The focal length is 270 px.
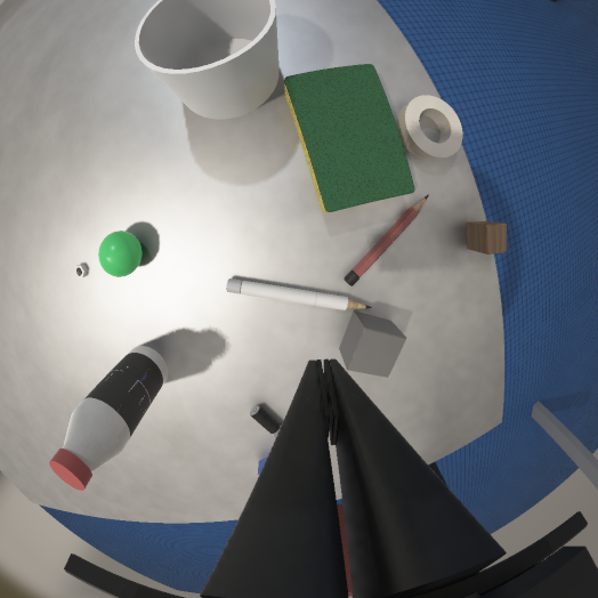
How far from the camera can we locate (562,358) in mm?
1064

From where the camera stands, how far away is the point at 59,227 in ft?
0.649

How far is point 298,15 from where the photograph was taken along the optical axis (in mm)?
149

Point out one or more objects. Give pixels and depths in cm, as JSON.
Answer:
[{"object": "pencil", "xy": [384, 243], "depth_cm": 21.2}, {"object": "marker", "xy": [292, 295], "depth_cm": 22.0}, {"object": "cube", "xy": [371, 345], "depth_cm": 20.6}, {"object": "block", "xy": [486, 236], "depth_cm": 19.0}, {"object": "ball", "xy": [120, 253], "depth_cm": 17.8}, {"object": "sponge", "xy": [348, 136], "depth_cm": 16.8}]

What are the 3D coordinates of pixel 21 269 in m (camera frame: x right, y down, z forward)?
(-0.343, -0.034, 0.206)

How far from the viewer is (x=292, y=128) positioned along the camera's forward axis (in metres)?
0.188

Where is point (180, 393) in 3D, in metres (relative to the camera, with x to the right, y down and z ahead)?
(-0.126, 0.102, 0.260)

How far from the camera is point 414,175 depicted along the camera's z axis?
0.203m

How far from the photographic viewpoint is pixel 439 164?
0.657 feet

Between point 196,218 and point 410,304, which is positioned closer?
point 196,218

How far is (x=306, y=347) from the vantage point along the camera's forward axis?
24.8 centimetres

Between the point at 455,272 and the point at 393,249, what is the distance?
0.073 metres

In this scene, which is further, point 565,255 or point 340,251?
point 565,255

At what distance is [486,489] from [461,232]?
8.022ft

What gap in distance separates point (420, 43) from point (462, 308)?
103.1 centimetres

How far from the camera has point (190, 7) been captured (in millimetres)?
98

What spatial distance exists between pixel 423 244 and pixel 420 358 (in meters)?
0.118

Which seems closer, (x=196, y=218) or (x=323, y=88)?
(x=323, y=88)
